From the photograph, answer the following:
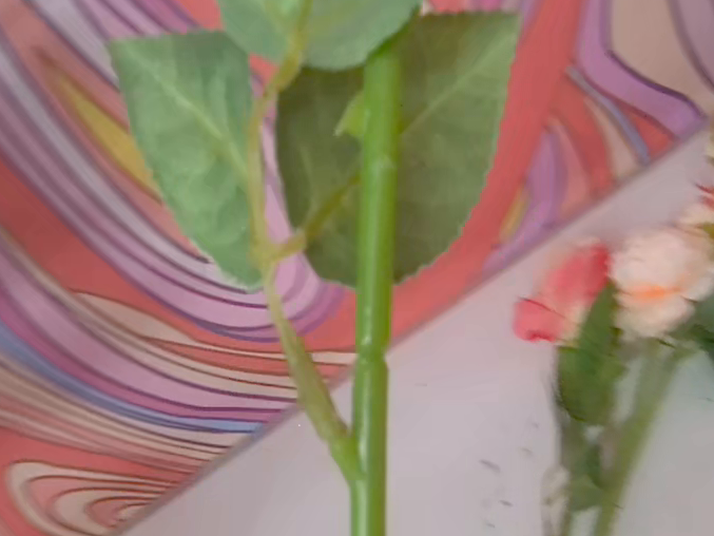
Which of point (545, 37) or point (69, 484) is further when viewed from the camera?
point (69, 484)

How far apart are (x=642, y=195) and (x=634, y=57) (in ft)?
0.316

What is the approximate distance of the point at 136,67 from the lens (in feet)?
0.336

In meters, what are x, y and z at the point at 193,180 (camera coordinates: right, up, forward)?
(-0.023, 0.011, 0.101)

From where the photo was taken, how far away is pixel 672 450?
39.6cm

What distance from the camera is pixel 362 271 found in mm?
87

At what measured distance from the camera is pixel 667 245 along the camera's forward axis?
1.373 ft

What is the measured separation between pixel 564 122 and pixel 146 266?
34.9 cm

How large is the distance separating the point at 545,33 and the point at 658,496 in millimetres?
317

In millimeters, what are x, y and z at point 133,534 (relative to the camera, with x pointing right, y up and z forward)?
(-213, -238, 647)

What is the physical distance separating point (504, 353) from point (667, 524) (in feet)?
0.577

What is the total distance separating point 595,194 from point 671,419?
0.779ft

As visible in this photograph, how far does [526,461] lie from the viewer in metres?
0.447

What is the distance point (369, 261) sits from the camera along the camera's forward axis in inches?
3.41

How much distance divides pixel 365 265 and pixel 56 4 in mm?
468

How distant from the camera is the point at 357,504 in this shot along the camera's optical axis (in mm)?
88

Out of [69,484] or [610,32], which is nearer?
[610,32]

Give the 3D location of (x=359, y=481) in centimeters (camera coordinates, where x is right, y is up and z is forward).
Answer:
(0.0, -2.6, 8.8)

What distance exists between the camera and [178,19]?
0.497 metres

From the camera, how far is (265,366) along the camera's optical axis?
0.636m
